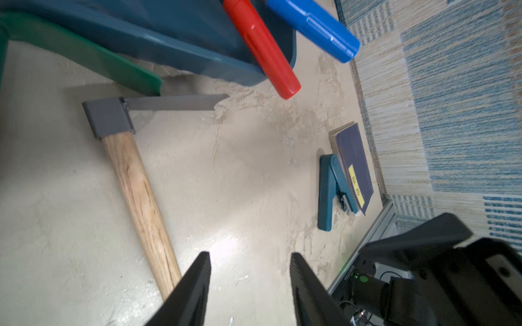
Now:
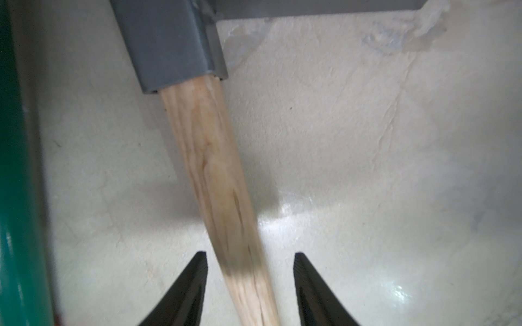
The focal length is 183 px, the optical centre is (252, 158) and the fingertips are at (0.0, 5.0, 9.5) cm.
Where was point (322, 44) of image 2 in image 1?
[180, 121]
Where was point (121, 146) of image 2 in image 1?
[59, 173]
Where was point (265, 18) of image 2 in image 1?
[152, 110]
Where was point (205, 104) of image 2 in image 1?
[128, 142]
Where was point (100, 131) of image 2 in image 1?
[42, 165]
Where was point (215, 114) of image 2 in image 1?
[133, 146]
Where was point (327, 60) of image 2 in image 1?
[183, 126]
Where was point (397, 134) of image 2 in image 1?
[220, 155]
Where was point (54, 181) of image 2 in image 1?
out of view
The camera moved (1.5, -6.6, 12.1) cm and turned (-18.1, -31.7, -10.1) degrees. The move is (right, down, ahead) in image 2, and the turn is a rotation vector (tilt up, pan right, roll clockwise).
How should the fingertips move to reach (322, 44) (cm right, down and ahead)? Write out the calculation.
Match in image 1: (180, 121)
Lens distortion: small, but non-square pixels can throw off triangulation
Depth by eye ≈ 9.7 cm
Right of the camera ≈ 3.7 cm
Down from the camera ≈ -5.6 cm
From the fingertips = (right, down, depth) − fingertips = (3.7, -5.6, 9.7) − (0.0, 5.0, 9.5) = (3.7, -10.6, 0.2) cm
Between the fingers? no
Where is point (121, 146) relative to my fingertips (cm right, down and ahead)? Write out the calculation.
Match in image 1: (59, 173)
Lens distortion: small
With the camera's turn undone = (59, 173) rotated by (18.1, 31.7, 10.1) degrees = (205, 99)
Shift in x = 205 − 121 = 84 px
Pixels from centre = 205 − 252 = -47 px
Depth = (focal length × move right − pixels from centre × move ahead) / shift = (183 × 1.5 − (-47) × 12.1) / 84 = (274.5 − (-568.7)) / 84 = 843.2 / 84 = 10.0 cm
Right of the camera = (x − centre x) × depth / focal length = (121 − 252) × 10.0 / 183 = -7.2 cm
Down from the camera = (y − centre y) × depth / focal length = (146 − 158) × 10.0 / 183 = -0.7 cm
From the fingertips = (right, down, depth) − fingertips = (-7.2, -0.7, 10.0) − (0.0, 5.0, 9.5) = (-7.2, -5.7, 0.5) cm
Between the fingers? no
